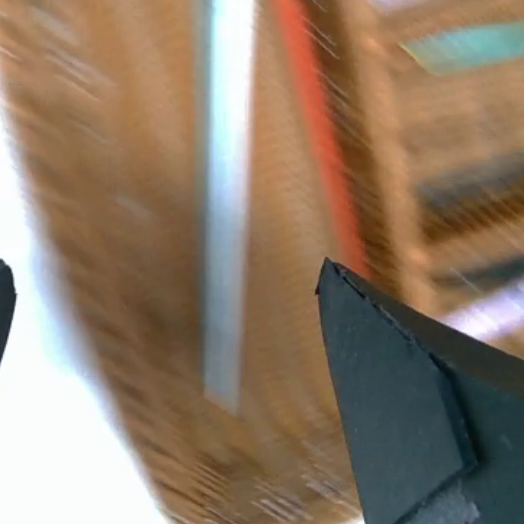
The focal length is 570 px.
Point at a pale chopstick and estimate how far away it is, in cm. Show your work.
Location: (228, 144)
Edge pixels: (208, 139), (250, 140)
Span in pixels = √((250 - 208)² + (140 - 139)²) = 42 px
True span ≈ 1.9 cm
Distance = focal length × true span / span in pixels = 570 × 1.9 / 42 = 25.8 cm
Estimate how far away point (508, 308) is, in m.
0.28
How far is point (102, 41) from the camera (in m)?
0.24
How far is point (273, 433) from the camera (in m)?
0.29
